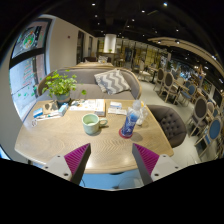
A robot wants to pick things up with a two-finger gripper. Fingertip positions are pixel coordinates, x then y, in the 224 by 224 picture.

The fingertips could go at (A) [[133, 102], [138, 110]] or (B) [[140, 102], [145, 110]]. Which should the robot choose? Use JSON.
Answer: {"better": "A", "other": "misses"}

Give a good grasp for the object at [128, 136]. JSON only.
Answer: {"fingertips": [[128, 106], [143, 106]]}

